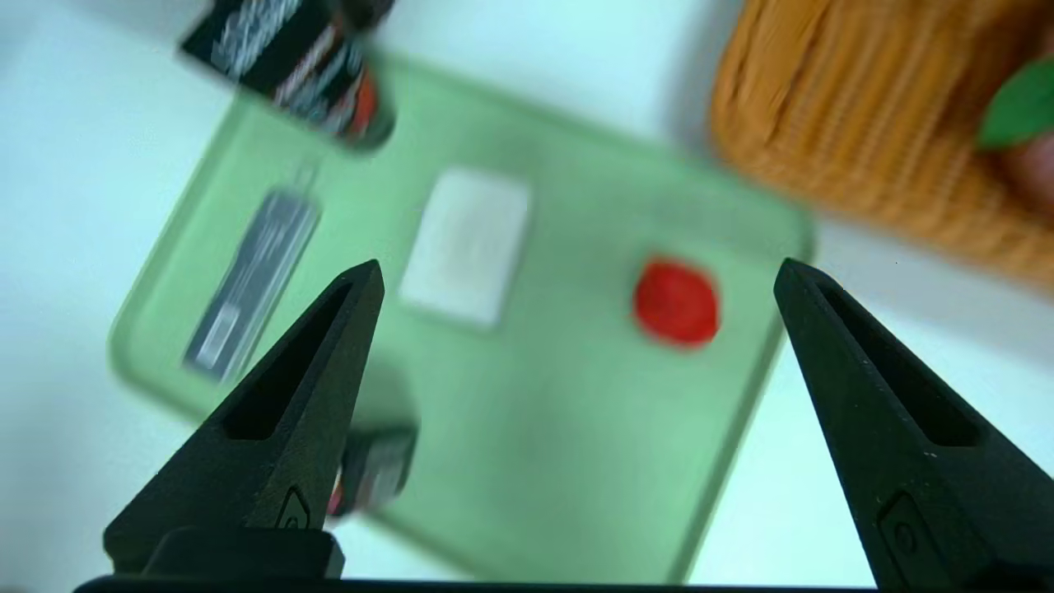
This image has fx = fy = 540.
**Question:** Ignore everything else; how wide is the duck? Round it. Use a full sentence.
**Answer:** A grasp on the duck requires a jaw opening of about 5 centimeters.

**Question:** Depth reading at the duck? Round it. Use a full sentence.
**Answer:** As far as I can tell, the duck is 28 centimeters from the camera.

